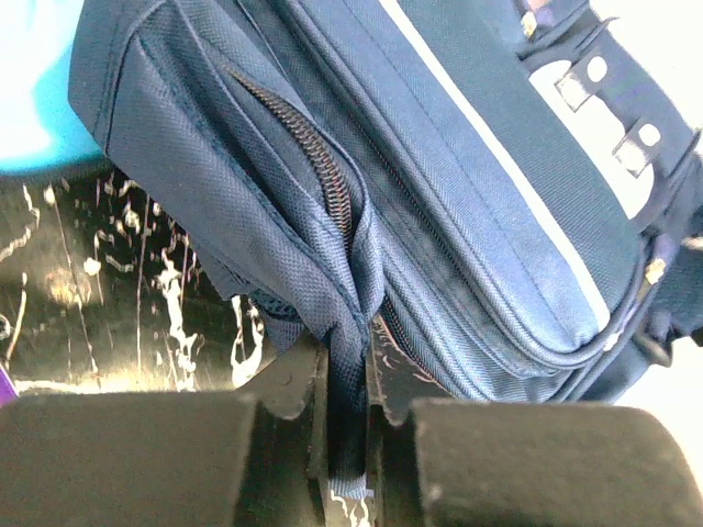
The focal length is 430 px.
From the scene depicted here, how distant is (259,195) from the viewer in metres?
0.111

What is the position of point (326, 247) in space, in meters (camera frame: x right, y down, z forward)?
(-0.007, -0.005, 0.108)

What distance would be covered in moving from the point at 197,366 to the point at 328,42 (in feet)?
0.579

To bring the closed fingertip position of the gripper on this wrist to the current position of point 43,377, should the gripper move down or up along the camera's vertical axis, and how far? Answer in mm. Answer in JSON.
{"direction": "down", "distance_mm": 30}

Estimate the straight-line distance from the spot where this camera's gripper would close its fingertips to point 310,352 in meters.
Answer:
0.047

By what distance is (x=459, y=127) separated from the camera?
0.591 feet

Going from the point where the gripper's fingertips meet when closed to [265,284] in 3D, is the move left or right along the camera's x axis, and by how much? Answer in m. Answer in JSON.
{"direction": "left", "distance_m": 0.022}

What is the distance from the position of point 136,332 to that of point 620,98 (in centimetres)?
34.7

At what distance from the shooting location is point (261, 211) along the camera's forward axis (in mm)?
109

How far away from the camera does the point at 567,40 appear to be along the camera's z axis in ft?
0.971

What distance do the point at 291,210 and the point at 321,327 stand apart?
3.1cm

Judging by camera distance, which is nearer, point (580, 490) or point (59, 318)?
point (580, 490)

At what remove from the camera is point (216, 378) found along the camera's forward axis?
0.243m

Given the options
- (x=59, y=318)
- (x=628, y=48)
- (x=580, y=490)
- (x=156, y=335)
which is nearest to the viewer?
(x=580, y=490)

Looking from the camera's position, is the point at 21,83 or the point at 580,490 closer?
the point at 580,490

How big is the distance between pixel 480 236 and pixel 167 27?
0.404 feet

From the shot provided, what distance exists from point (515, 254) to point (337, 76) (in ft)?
0.323

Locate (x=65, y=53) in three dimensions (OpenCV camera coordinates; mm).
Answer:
(-110, -82, 162)

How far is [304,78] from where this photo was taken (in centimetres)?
16.1

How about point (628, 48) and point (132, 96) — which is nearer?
point (132, 96)

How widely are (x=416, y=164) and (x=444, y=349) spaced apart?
0.070 metres

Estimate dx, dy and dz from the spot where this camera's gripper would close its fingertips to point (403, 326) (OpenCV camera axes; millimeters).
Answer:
(20, 2, 7)

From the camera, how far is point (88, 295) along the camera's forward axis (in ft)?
0.663

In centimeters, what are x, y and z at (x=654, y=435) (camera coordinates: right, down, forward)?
(2.3, 1.3, 3.3)

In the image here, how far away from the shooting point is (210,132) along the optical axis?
11.3cm

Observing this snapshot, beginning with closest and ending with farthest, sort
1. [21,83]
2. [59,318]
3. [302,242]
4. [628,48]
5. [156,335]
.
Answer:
[302,242], [21,83], [59,318], [156,335], [628,48]

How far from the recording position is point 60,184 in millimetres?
196
